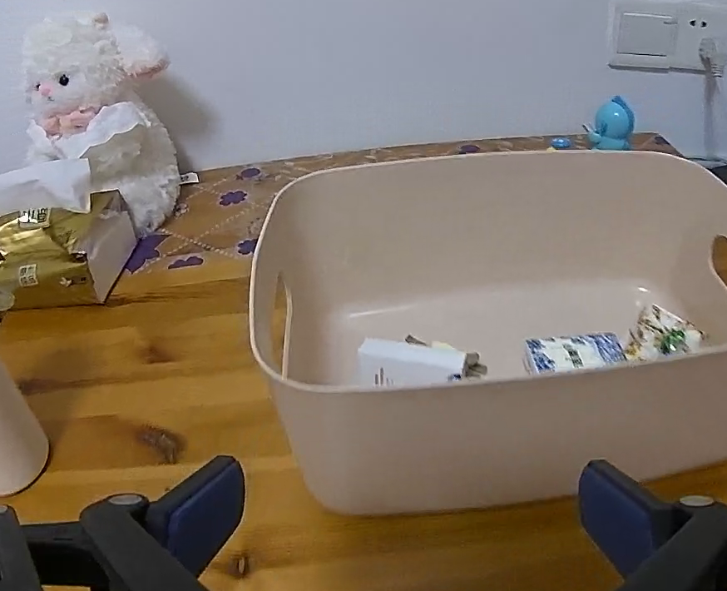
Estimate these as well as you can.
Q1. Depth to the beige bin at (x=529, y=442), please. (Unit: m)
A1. It's 0.262 m away.

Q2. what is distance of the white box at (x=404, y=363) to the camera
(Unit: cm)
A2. I'd say 33.1 cm.

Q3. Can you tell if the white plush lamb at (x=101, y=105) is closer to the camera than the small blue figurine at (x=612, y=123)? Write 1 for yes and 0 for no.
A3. 1

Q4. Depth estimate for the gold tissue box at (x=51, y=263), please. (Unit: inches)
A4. The gold tissue box at (x=51, y=263) sits about 19.2 in away.

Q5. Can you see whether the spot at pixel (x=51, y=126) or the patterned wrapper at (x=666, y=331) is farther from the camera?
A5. I'd go with the spot at pixel (x=51, y=126).

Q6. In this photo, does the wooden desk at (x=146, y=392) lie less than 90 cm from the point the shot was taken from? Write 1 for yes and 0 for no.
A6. 1

